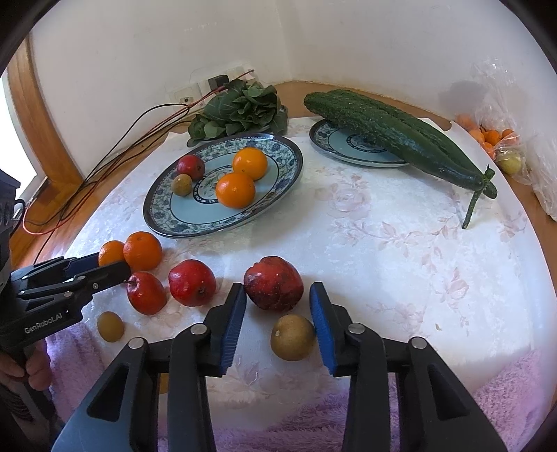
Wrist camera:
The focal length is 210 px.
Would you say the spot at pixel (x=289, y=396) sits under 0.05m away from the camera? no
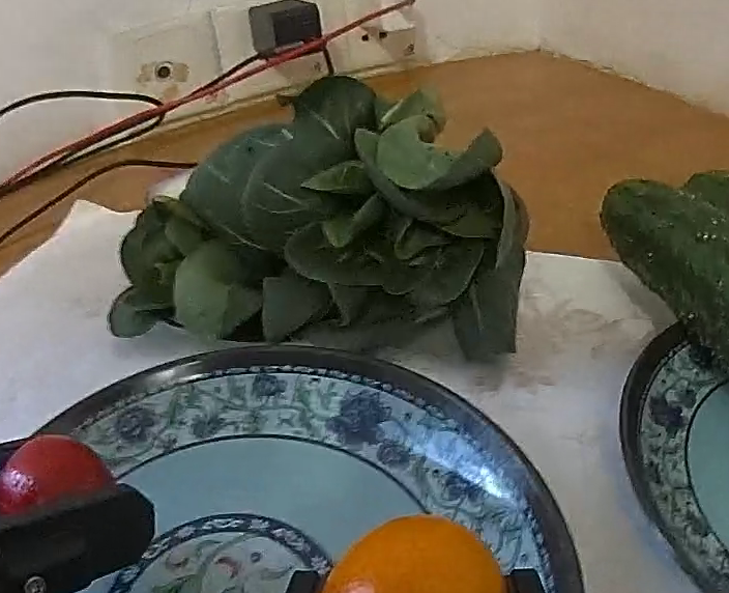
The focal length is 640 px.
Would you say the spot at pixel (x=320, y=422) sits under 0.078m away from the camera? no
